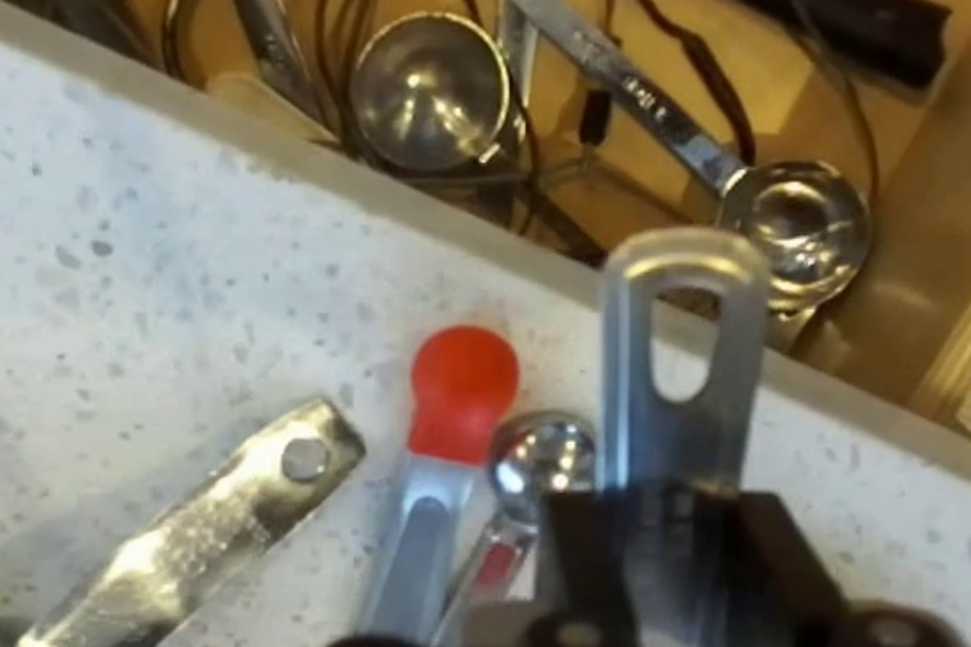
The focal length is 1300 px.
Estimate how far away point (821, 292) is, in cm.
36.2
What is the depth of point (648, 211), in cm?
37.2
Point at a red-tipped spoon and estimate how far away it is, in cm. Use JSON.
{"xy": [462, 388], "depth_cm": 22.9}
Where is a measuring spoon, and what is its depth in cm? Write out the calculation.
Position in the image: (672, 435)
Opposite edges: (598, 472), (739, 475)
Size in the image = sqrt((739 - 598)**2 + (475 - 472)**2) = 141 px
True size ~ 1.9 cm
Distance from the camera = focal length * true size / size in the image = 1300 * 1.9 / 141 = 17.5 cm
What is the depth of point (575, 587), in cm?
14.3
